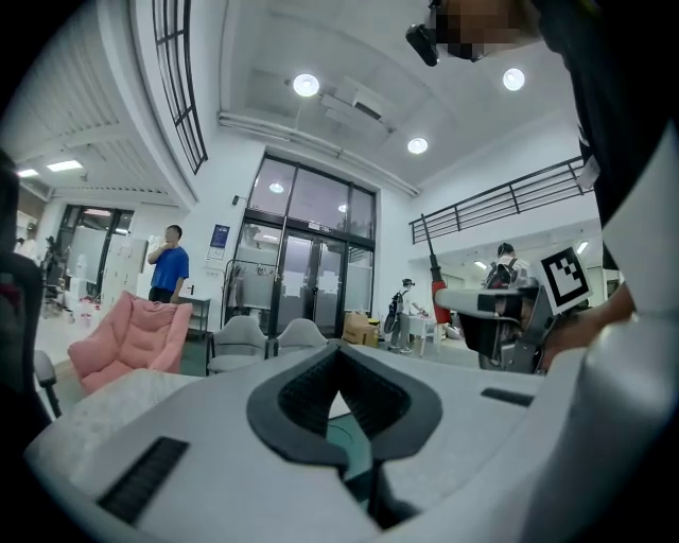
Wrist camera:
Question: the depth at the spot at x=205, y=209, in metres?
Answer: About 2.560 metres.

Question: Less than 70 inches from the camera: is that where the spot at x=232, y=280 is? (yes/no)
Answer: No.

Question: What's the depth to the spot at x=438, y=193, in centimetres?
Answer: About 435.8 centimetres.

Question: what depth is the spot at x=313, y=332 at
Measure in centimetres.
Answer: About 161.3 centimetres.

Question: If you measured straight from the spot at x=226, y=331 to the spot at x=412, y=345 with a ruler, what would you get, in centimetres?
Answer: About 395.1 centimetres.

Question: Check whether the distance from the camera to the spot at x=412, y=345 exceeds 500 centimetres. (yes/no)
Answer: No.

